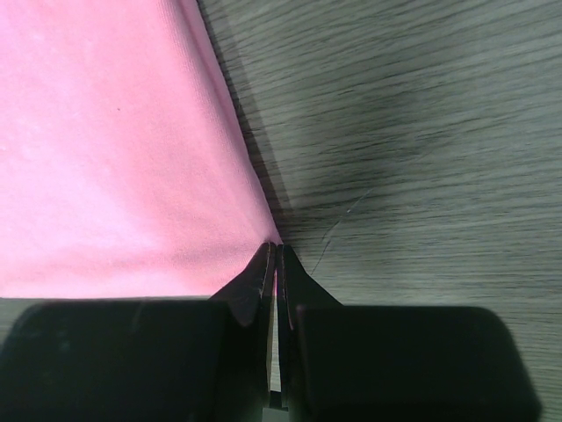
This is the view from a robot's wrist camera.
Operator: distance from camera to point (111,156)?
(1) 24 centimeters
(2) 15 centimeters
Robot: 2
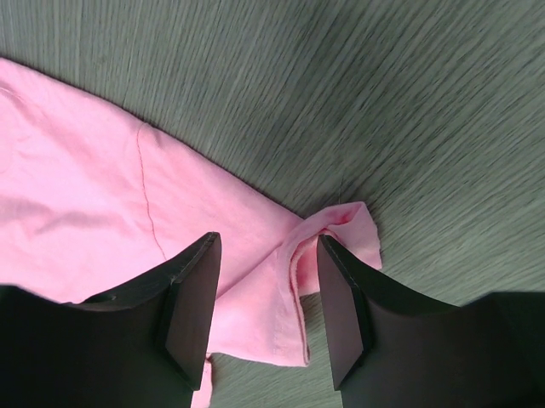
Operator: distance from camera to point (371,219)?
(1) 9 centimeters
(2) 15 centimeters
(3) 3 centimeters
(4) 5 centimeters
Robot: 2
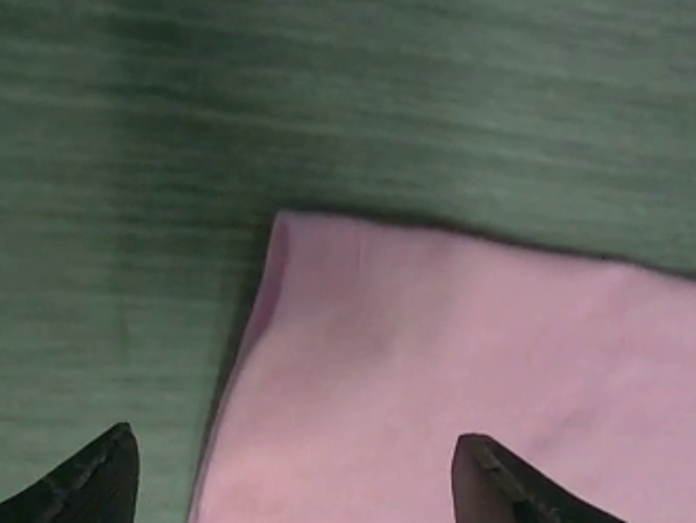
Operator: distance from camera to point (366,388)?
(1) 28 centimeters
(2) 11 centimeters
(3) 18 centimeters
Robot: 3
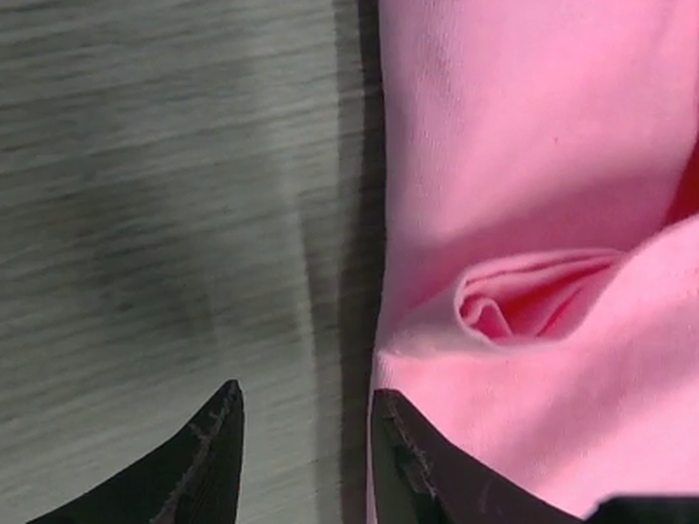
Operator: distance from camera to point (642,23)?
(1) 34 centimeters
(2) 16 centimeters
Robot: 2
